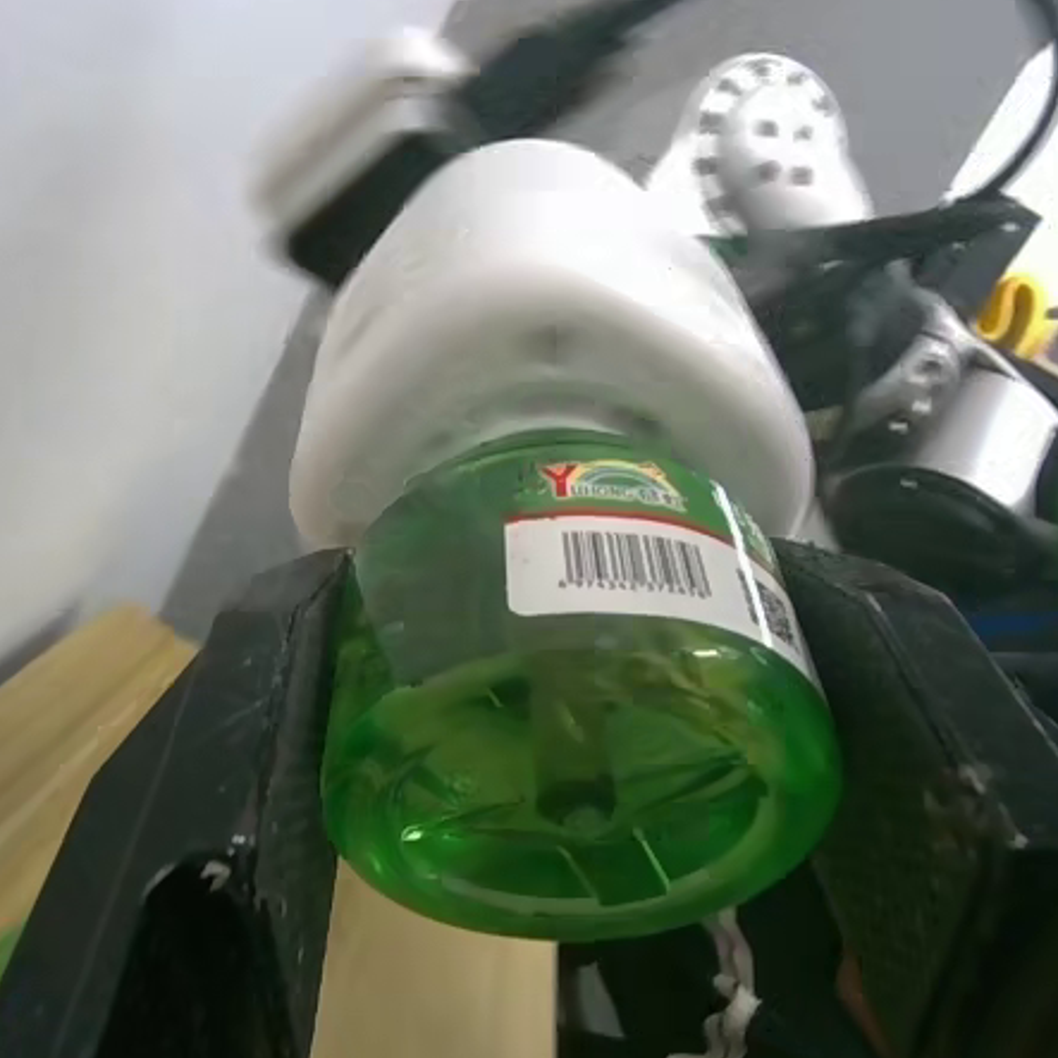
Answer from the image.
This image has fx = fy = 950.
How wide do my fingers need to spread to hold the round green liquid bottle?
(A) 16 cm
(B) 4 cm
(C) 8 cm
(B) 4 cm
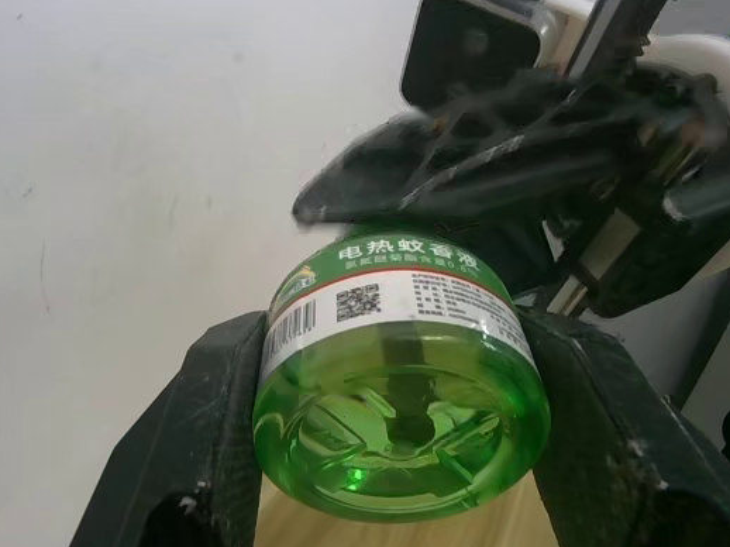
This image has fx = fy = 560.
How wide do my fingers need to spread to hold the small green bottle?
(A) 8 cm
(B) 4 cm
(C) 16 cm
(B) 4 cm
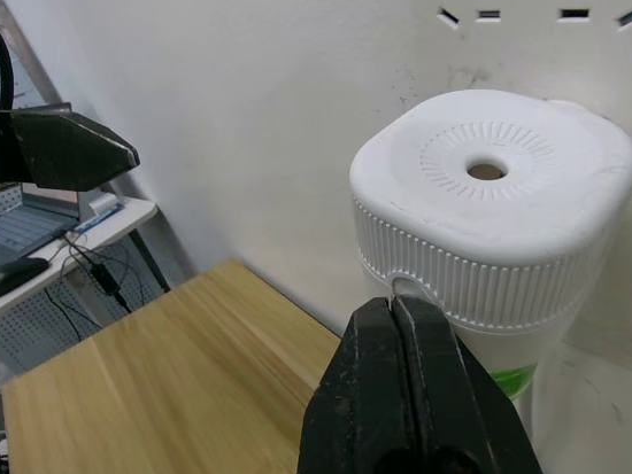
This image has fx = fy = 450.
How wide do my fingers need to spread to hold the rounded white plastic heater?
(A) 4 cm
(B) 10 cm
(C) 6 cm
(C) 6 cm
